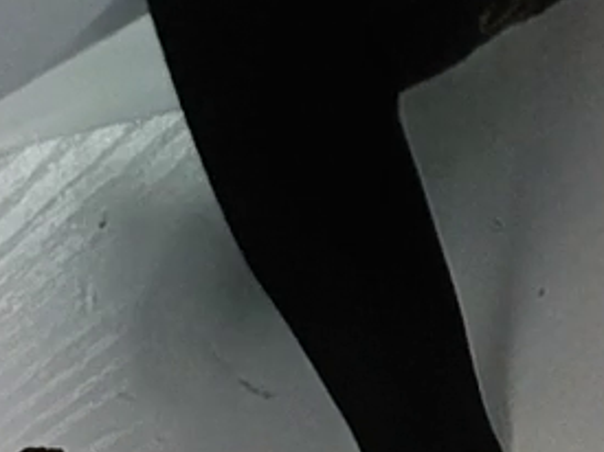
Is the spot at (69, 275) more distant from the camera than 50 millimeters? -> yes
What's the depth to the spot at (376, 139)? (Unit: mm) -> Somewhere near 107 millimeters.
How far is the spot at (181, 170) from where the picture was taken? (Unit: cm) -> The depth is 10.9 centimeters.
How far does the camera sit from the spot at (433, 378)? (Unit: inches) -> It's 4.8 inches away.
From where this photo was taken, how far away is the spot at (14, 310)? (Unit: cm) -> Roughly 11.6 centimeters from the viewpoint.
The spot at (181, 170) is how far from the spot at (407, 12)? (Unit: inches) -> 1.5 inches
